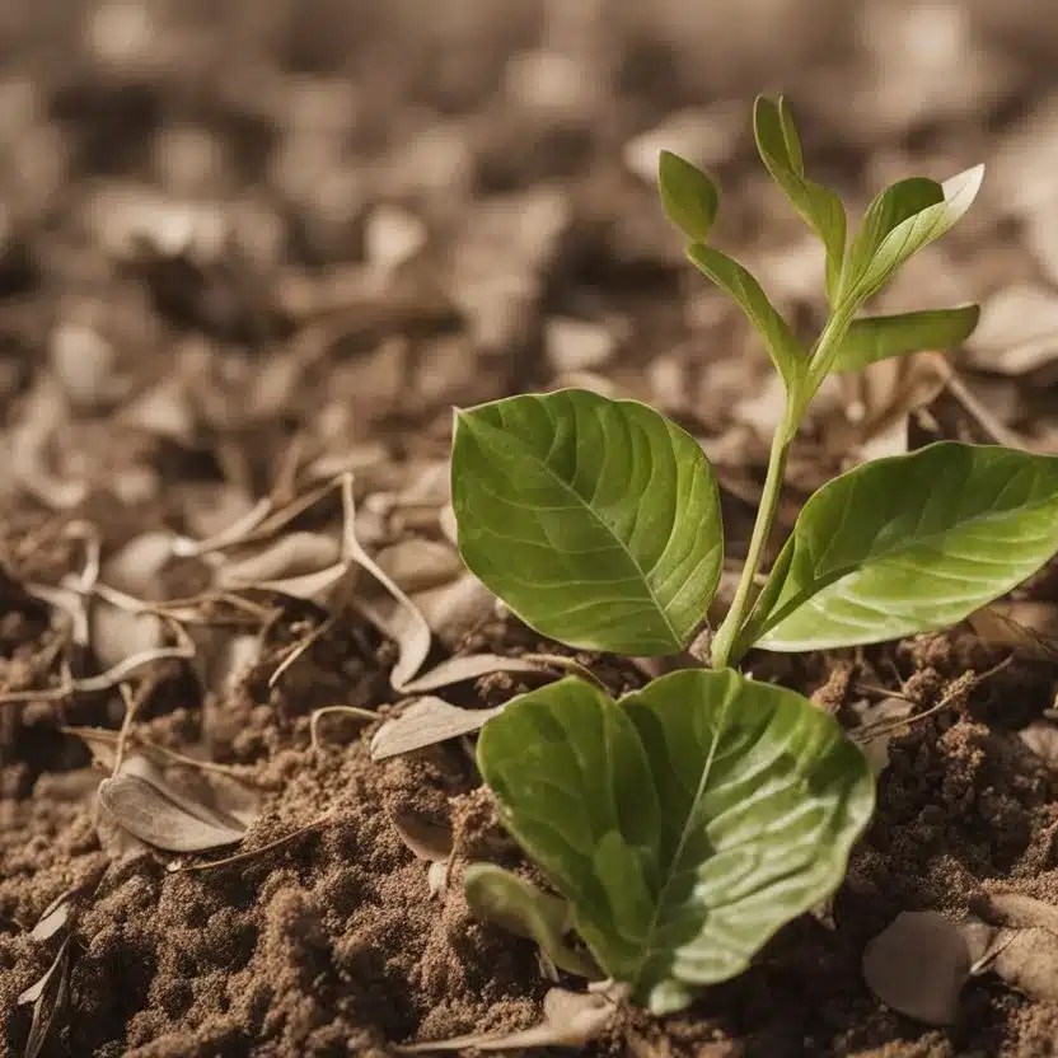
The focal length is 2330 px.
The green leaf near (679,819) is roughly 4.7 centimetres across.
The maximum extent of the young plant near (644,580) is roughly 11.0 centimetres.
Taking its longest dimension, the pair of leaves near (660,538) measures about 7.9 centimetres.
The maximum extent of the green stem near (773,486) is roughly 5.1 centimetres.
